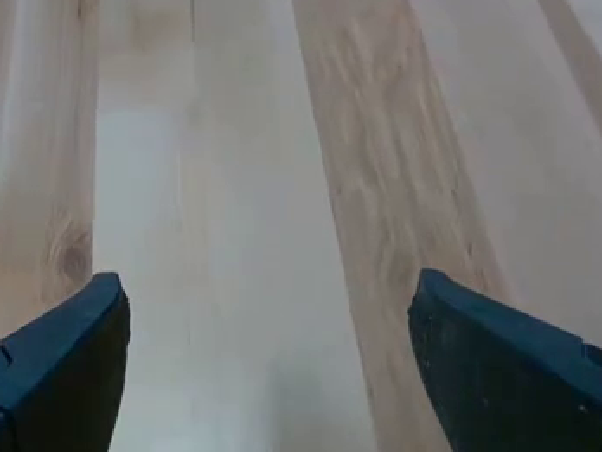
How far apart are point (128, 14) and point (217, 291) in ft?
0.464

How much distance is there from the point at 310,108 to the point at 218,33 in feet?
0.187

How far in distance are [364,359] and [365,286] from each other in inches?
0.91

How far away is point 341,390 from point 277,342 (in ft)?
0.079

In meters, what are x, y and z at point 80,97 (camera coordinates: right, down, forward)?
(-0.095, -0.055, 0.229)

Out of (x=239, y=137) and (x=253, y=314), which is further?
(x=239, y=137)

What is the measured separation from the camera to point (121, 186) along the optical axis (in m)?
0.209

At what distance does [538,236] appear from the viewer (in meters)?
0.189

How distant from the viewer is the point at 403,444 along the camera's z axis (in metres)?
0.167

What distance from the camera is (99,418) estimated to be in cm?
8.3

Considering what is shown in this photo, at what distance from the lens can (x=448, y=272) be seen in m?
0.186

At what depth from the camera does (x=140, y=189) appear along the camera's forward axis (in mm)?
208

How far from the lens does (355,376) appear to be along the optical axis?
0.576ft

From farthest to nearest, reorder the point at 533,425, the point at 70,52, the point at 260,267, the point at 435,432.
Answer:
the point at 70,52
the point at 260,267
the point at 435,432
the point at 533,425

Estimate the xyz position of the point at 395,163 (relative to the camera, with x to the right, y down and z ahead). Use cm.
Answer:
(3.2, -2.2, 20.3)

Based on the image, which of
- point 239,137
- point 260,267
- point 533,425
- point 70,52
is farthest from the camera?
point 70,52

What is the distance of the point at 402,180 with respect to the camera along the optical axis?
0.658 feet

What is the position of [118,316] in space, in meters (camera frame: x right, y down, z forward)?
(-0.030, 0.015, 0.090)

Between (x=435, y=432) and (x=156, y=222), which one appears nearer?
(x=435, y=432)

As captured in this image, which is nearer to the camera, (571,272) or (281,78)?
(571,272)

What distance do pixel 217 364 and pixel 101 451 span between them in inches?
3.73

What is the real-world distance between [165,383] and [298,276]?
0.056m

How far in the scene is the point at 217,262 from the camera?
19.4 centimetres
